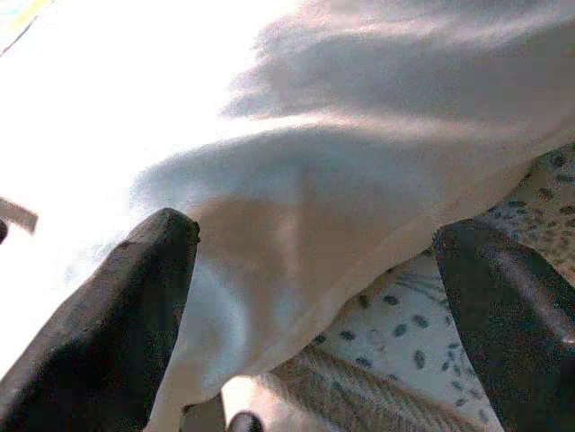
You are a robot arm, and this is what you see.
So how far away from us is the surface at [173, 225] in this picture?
Estimated at 0.087 meters.
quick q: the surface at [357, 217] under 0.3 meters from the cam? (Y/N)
Y
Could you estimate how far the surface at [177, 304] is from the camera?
Roughly 0.084 meters.
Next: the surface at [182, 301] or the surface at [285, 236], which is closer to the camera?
The surface at [182, 301], by the look of it.
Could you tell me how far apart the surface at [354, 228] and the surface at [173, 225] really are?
Close to 0.064 meters.
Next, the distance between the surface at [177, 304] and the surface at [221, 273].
I'd say 0.030 meters.
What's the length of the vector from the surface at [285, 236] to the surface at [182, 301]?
Best guess: 0.041 meters.
